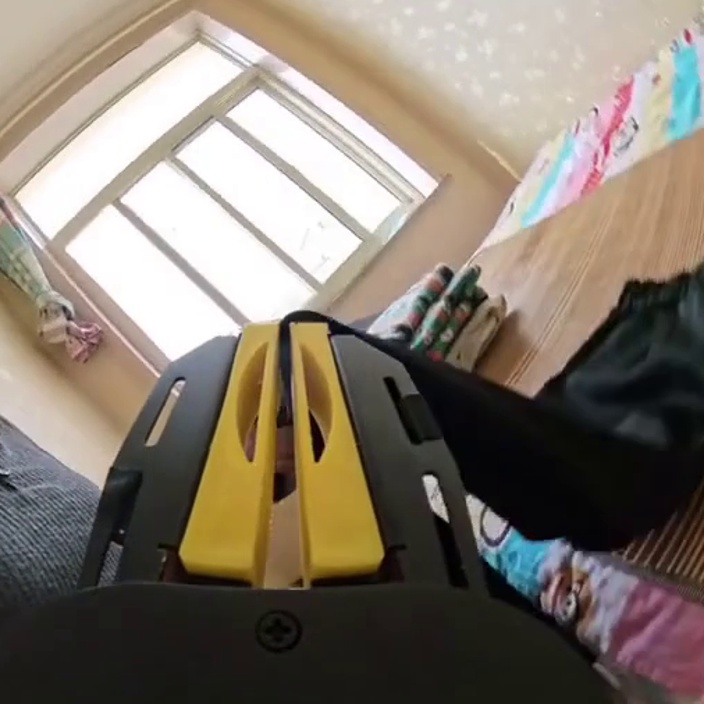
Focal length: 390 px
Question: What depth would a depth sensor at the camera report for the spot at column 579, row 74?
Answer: about 1.38 m

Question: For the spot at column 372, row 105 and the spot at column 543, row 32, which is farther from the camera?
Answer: the spot at column 372, row 105

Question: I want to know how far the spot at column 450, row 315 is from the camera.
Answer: about 0.89 m

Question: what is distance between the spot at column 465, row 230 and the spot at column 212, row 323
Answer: about 1.63 m

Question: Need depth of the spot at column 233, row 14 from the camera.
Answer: about 2.10 m

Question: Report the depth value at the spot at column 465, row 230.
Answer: about 2.26 m

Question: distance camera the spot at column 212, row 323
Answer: about 2.23 m

